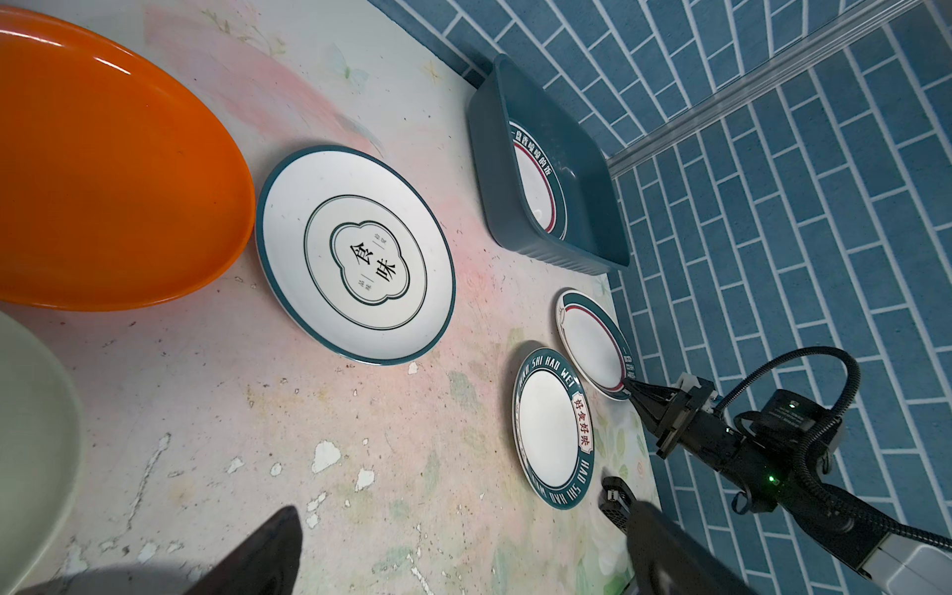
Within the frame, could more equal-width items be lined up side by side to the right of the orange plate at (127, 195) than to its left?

yes

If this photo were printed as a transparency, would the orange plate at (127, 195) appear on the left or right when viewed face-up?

left

